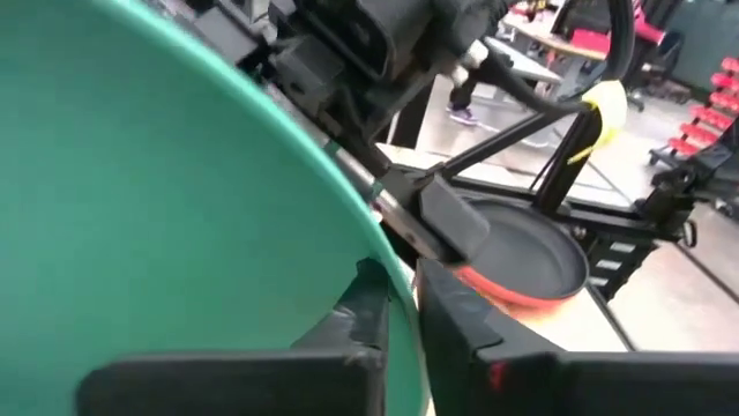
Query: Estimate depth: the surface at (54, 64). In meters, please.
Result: ~0.08 meters
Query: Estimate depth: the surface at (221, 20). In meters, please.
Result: ~0.15 meters
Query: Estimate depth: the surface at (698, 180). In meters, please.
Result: ~0.63 meters
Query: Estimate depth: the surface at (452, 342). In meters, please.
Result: ~0.07 meters
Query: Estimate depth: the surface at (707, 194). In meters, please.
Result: ~0.63 meters
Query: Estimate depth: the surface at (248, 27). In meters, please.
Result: ~0.15 meters
